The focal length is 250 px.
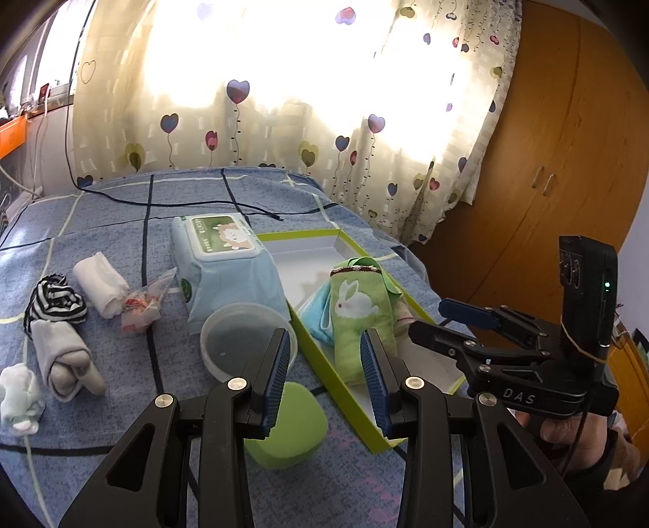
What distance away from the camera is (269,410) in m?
0.072

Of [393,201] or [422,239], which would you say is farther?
[422,239]

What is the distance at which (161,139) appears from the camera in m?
0.406

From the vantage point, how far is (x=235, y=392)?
0.073 meters

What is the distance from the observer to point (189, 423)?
0.061 meters

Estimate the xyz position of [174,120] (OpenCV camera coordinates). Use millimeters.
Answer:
(-322, -332, 396)

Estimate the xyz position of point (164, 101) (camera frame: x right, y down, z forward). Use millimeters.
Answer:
(-334, -360, 352)

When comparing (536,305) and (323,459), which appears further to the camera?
(536,305)

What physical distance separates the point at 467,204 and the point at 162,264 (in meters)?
1.049

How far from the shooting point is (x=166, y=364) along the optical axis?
0.583 feet

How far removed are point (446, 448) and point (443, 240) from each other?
1089 millimetres

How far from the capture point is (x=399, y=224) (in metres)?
0.965

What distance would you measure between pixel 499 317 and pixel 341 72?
674 millimetres

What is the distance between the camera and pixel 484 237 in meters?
0.846

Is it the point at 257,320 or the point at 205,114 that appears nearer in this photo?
the point at 257,320

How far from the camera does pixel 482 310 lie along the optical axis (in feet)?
0.617

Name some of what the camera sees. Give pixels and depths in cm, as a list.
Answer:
- bed [121, 227]: 26.9 cm

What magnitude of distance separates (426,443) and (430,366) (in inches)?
9.59
